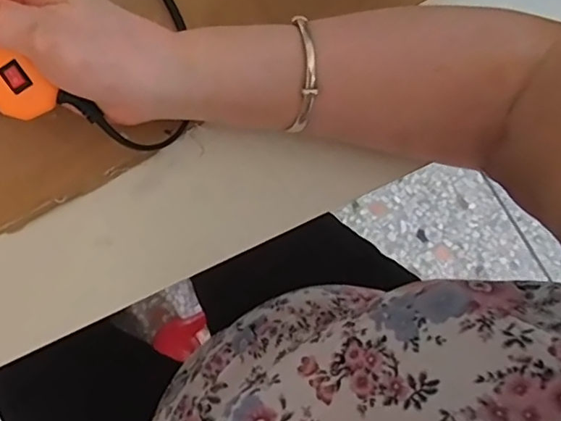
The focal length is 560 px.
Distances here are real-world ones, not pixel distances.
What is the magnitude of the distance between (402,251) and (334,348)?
35.96 inches

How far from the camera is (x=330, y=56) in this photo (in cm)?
27.8

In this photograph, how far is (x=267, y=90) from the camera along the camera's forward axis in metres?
0.276

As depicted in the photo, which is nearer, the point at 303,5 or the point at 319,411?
the point at 319,411

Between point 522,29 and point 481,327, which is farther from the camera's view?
point 522,29

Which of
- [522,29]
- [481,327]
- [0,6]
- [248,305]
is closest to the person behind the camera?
[0,6]

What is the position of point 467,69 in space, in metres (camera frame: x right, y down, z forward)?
(0.088, -0.069, 0.281)

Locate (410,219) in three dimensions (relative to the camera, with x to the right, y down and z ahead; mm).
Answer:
(250, 10, 1182)

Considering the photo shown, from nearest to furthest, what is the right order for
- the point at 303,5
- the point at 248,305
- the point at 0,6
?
the point at 0,6 → the point at 303,5 → the point at 248,305

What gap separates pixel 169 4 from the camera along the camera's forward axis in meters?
0.324

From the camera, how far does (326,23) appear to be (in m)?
0.284

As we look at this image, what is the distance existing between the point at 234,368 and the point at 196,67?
0.199 m

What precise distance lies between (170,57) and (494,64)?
15.5 cm

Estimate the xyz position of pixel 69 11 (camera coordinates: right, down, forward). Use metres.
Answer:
(-0.095, -0.090, 0.230)

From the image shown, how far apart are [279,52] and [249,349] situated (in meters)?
0.196

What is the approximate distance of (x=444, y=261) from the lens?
1.199 metres

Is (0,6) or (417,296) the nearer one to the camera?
(0,6)

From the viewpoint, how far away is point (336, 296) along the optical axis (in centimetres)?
43.7

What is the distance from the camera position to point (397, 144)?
1.036 feet

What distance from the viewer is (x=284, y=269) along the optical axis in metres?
0.576

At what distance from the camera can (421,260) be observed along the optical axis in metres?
1.187

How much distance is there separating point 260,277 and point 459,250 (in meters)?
0.726

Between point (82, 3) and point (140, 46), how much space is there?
0.034m
